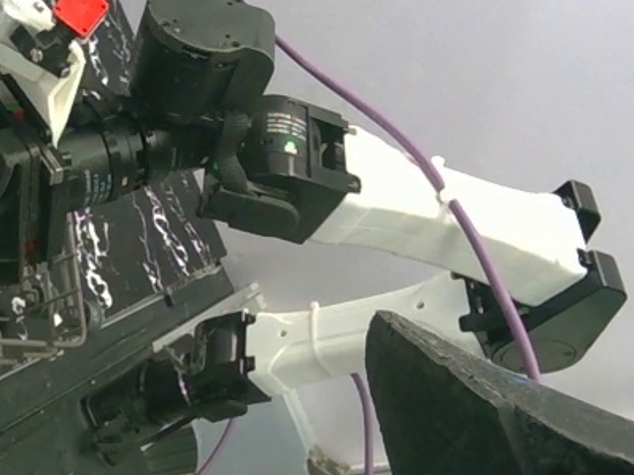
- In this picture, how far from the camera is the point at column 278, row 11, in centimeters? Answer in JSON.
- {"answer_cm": 85.8}
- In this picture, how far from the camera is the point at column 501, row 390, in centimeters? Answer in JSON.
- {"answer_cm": 10.4}
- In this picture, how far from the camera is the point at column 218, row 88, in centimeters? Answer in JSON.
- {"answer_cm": 34.5}
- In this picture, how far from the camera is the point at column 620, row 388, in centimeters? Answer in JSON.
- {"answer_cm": 82.7}
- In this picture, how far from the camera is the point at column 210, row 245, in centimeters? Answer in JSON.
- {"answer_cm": 90.7}
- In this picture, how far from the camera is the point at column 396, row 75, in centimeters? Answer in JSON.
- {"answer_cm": 83.0}
